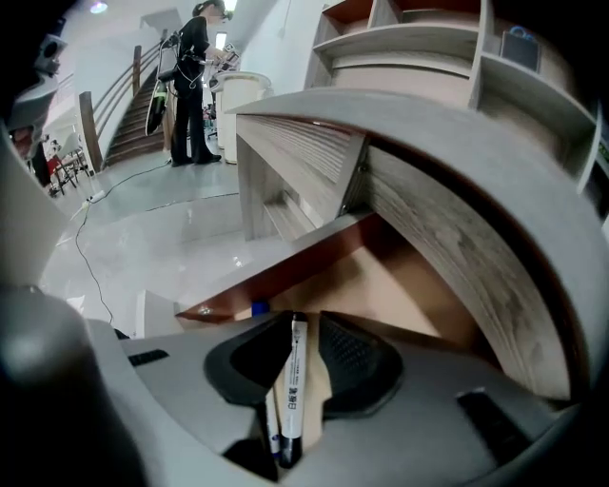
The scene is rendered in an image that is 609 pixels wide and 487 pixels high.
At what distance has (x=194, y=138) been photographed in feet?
2.84

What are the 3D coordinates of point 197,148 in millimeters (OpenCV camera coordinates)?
(-914, -805, 934)

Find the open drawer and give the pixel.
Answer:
(400,285)

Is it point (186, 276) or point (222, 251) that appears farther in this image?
point (222, 251)

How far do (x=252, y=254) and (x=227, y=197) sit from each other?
1.186ft

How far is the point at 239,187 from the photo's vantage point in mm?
637

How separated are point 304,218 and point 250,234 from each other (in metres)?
0.40

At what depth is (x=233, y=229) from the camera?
0.90 meters

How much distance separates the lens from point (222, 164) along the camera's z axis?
1.10 m

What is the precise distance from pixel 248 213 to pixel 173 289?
0.58 meters

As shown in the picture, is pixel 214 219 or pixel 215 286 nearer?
pixel 215 286

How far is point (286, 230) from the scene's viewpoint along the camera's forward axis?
65.5 centimetres

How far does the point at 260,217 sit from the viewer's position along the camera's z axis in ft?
2.69

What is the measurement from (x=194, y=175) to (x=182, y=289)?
32.23 inches

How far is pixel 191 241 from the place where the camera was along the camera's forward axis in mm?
789

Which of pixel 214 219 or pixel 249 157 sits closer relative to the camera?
pixel 249 157

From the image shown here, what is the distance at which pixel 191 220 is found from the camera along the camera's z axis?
704 millimetres

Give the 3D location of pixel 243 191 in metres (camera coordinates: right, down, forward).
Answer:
(-0.303, -0.254, 0.661)
